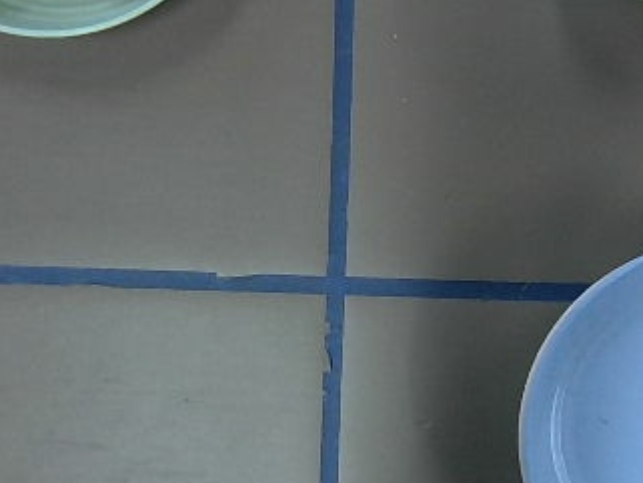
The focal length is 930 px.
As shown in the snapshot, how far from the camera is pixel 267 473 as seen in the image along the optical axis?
498 millimetres

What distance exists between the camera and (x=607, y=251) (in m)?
0.486

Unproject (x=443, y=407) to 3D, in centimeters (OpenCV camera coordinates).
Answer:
(6.6, 8.9, 49.2)

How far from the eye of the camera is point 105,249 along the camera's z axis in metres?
0.505

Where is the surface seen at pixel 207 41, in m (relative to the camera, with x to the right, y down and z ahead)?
(-0.059, -0.104, 0.501)

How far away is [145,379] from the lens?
0.503 meters

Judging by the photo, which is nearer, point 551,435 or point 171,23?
point 551,435

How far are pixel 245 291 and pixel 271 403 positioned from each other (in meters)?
0.062

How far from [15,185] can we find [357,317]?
0.194 metres

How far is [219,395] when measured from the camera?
1.639 feet

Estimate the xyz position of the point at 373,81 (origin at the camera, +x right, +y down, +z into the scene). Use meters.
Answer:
(0.028, -0.083, 0.495)

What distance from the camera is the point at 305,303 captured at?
1.630 ft

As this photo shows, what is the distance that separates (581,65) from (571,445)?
0.655 feet

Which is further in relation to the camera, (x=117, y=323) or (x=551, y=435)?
(x=117, y=323)

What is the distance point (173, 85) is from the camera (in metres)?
0.502

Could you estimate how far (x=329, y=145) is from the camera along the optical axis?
49.6 centimetres

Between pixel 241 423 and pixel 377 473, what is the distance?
3.09 inches

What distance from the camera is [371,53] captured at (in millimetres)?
495

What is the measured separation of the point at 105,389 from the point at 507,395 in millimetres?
217

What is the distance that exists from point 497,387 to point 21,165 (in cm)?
27.9
